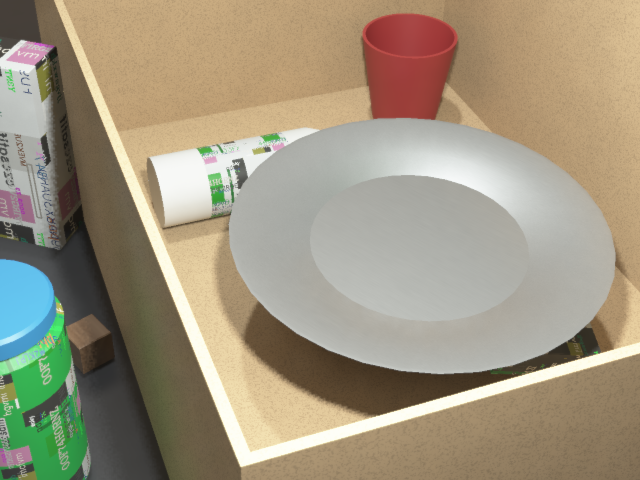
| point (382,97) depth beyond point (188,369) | 19.3 in |
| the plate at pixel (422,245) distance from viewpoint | 28.5 in |
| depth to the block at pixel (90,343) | 29.1 in |
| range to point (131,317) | 27.1 in |
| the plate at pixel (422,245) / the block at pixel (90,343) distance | 9.6 in |
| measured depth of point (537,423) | 18.4 in |
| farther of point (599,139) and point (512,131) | Point (512,131) |
